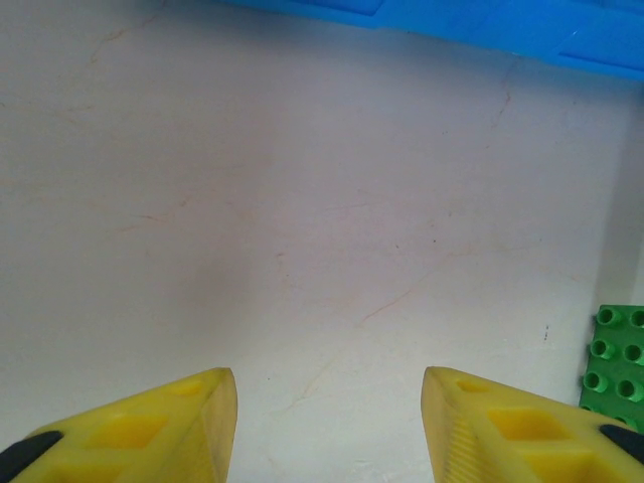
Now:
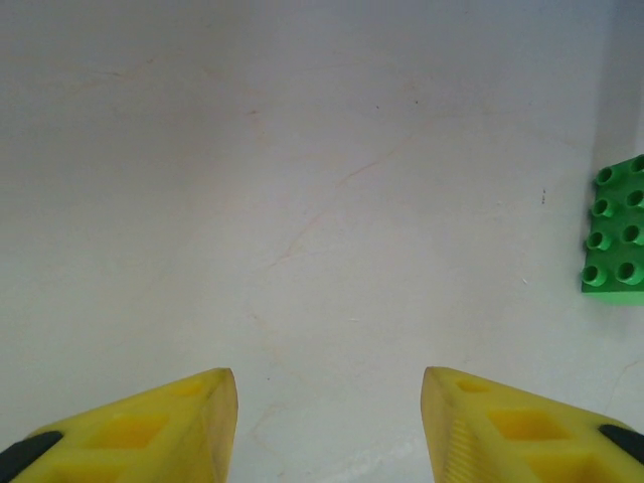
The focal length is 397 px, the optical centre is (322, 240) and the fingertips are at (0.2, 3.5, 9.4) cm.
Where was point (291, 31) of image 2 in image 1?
[319, 171]
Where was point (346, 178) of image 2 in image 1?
[364, 319]
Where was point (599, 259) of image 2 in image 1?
[594, 400]
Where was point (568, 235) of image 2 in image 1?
[566, 371]
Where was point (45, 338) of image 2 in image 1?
out of view
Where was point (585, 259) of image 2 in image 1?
[580, 395]
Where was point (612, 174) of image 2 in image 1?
[612, 317]
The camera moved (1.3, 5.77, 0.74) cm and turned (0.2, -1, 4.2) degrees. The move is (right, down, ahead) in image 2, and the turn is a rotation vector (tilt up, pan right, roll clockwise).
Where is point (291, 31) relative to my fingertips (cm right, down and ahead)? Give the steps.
Match in image 1: (319, 171)
Lens distortion: small
With the camera's turn undone = (319, 171) rotated by (-0.2, 1, -4.2) degrees = (321, 173)
Shift in y = 173 − 31 = 142 px
Pixels from centre = 173 − 240 = -67 px
Depth = (focal length × move down − pixels from centre × move ahead) / shift = (397 × 5.77 − (-67) × 0.74) / 142 = (2290.69 − (-49.58)) / 142 = 2340.27 / 142 = 16.5 cm
Right of the camera = (x − centre x) × depth / focal length = (291 − 322) × 16.5 / 397 = -1.3 cm
Down from the camera = (y − centre y) × depth / focal length = (31 − 240) × 16.5 / 397 = -8.7 cm
From the fingertips = (right, down, depth) − fingertips = (-1.3, -8.7, 16.5) − (0.2, 3.5, 9.4) = (-1.5, -12.2, 7.1) cm
Between the fingers? no
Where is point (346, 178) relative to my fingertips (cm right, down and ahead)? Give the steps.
Match in image 1: (364, 319)
Lens distortion: small
With the camera's turn undone = (364, 319) rotated by (-0.2, 1, -4.2) degrees = (377, 317)
Shift in y = 317 − 178 = 139 px
Pixels from centre = 317 − 240 = 77 px
Depth = (focal length × move down − pixels from centre × move ahead) / shift = (397 × 5.77 − 77 × 0.74) / 139 = (2290.69 − 56.98) / 139 = 2233.71 / 139 = 16.1 cm
Right of the camera = (x − centre x) × depth / focal length = (346 − 322) × 16.1 / 397 = 1.0 cm
Down from the camera = (y − centre y) × depth / focal length = (178 − 240) × 16.1 / 397 = -2.5 cm
From the fingertips = (right, down, depth) − fingertips = (1.0, -2.5, 16.1) − (0.2, 3.5, 9.4) = (0.8, -6.0, 6.7) cm
Between the fingers? no
